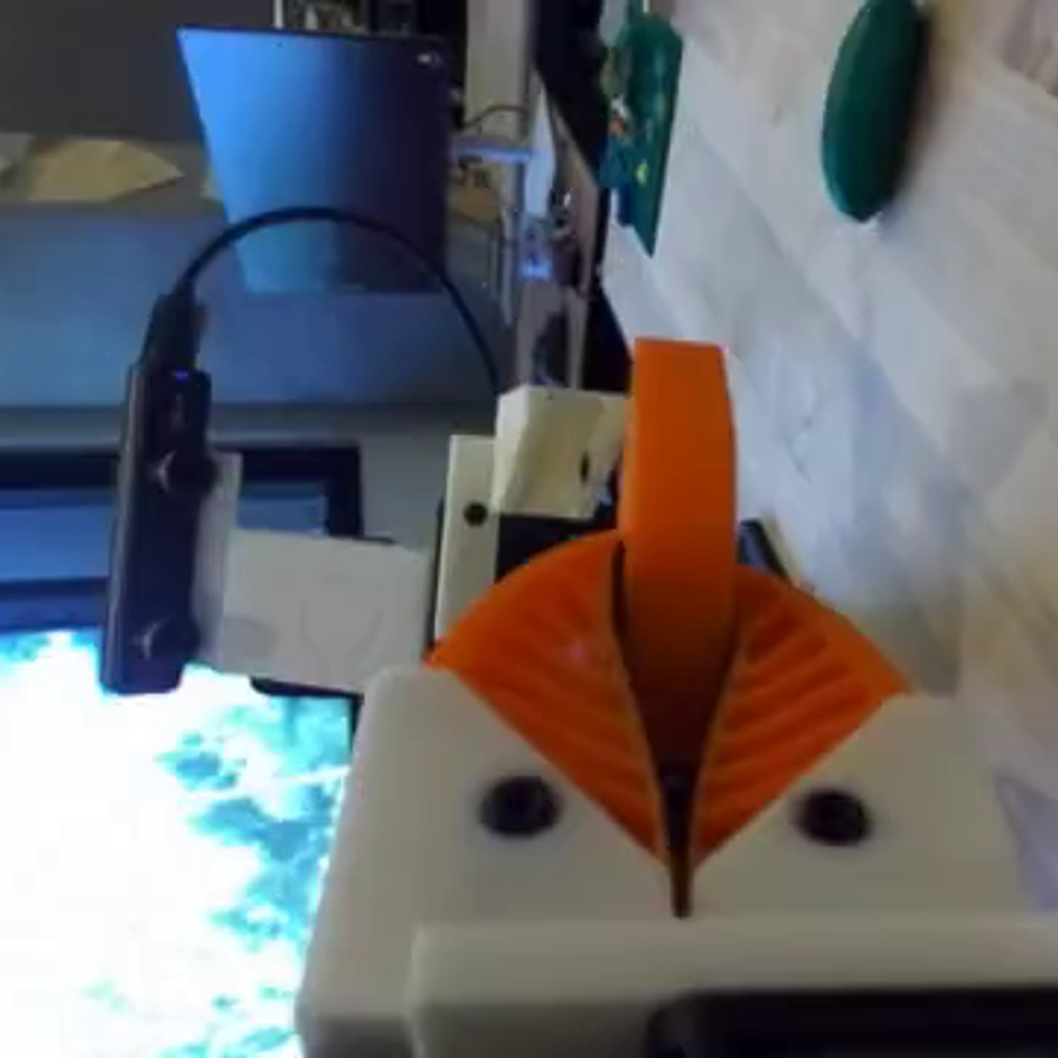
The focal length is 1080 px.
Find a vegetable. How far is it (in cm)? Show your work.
Pixel: (874, 104)
Opposite edges: (828, 98), (914, 117)
Size in pixels = sqrt((914 - 828)^2 + (117 - 98)^2) = 88 px
Real size: about 3.5 cm
Depth = focal length * real size / size in pixels = 1080 * 3.5 / 88 = 43.0 cm
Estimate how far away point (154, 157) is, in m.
2.57
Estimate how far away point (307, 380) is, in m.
3.13
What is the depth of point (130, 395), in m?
0.41
